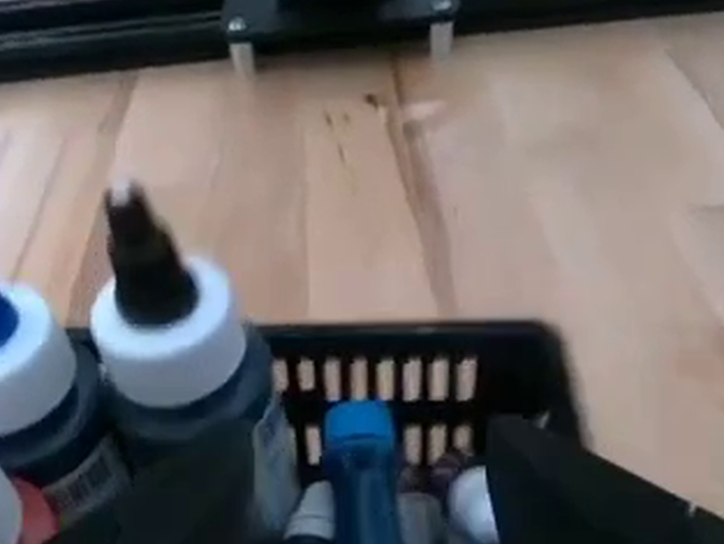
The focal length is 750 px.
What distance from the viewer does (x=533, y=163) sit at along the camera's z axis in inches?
13.09

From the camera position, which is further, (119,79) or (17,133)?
(119,79)

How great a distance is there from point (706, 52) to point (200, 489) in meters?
0.394

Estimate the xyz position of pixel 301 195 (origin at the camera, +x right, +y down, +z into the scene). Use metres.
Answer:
(-0.027, -0.032, 0.323)

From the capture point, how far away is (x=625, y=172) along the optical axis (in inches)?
12.77

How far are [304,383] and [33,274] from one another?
155 mm

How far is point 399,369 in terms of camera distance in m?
0.191

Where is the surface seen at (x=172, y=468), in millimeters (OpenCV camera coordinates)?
(-22, 23, 83)

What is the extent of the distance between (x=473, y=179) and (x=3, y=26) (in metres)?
0.313

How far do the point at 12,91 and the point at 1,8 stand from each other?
0.271 ft

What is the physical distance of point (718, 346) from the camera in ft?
0.822

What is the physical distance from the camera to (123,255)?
12.7 cm

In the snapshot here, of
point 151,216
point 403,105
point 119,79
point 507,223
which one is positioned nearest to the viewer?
point 151,216

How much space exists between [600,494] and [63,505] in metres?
0.103

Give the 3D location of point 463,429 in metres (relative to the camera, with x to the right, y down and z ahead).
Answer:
(0.026, 0.042, 0.198)

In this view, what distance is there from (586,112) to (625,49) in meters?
0.067

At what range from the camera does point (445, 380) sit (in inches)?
7.69

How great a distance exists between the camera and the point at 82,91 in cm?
40.3

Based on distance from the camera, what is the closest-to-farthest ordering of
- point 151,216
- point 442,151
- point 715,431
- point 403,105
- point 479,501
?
point 151,216 < point 479,501 < point 715,431 < point 442,151 < point 403,105

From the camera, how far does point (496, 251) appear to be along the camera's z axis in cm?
29.0

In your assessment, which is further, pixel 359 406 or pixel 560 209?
pixel 560 209

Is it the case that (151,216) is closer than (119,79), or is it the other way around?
(151,216)

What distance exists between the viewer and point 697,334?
254 millimetres
